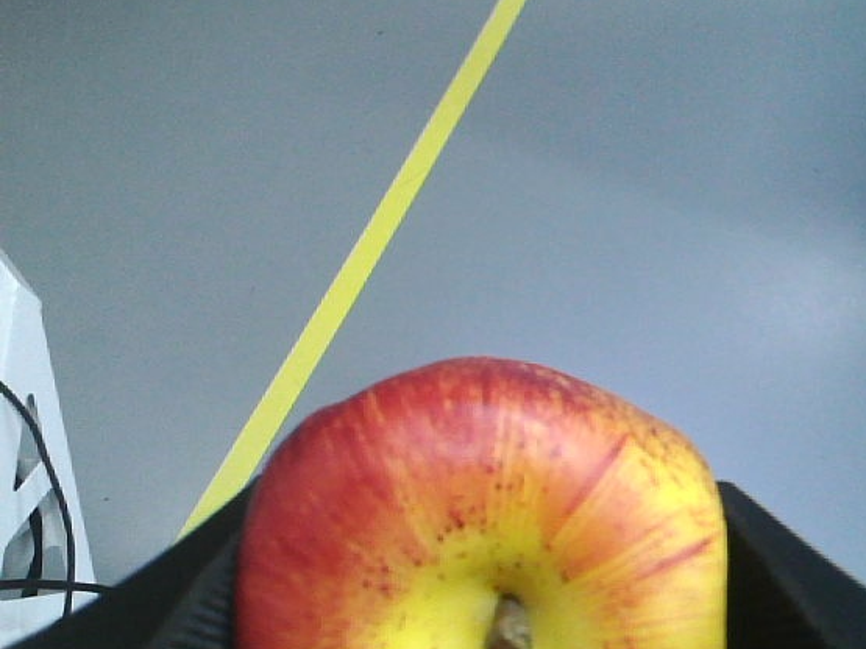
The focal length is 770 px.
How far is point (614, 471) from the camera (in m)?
0.10
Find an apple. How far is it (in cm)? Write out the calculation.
Position in the image: (484, 554)
Edges: (241, 549), (724, 549)
Size in the image = 724 - 241 = 483 px
Physical size: about 6.1 cm
Depth = focal length * physical size / size in the image = 770 * 6.1 / 483 = 9.7 cm
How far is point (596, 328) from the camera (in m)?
1.33
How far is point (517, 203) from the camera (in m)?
1.47
